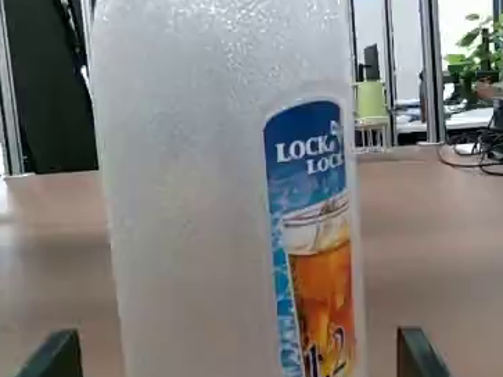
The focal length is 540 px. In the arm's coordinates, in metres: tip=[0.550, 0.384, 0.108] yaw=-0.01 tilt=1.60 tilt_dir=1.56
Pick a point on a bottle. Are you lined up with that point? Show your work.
Bottle: at (230, 157)
Where the gripper would land if it went straight down: (244, 332)
Gap right in the picture ≈ 0.000 m
Gap up in the picture ≈ 0.001 m
Picture right, in the arm's axes = (cos(yaw), sin(yaw)) = (cos(-0.01), sin(-0.01)) = (1.000, -0.010)
Picture up, in the arm's axes = (-sin(yaw), cos(yaw)) = (0.010, 1.000)
Move = gap right × picture right + gap up × picture up = 0.000 × (1.000, -0.010) + 0.001 × (0.010, 1.000) = (0.000, 0.001) m
New position = tip + move = (0.550, 0.384) + (0.000, 0.001) = (0.550, 0.385) m
Distance to move = √(0.000² + 0.001²) = 0.001 m
Lined up (within 0.02 m)? 0.001 < 0.02, so yes
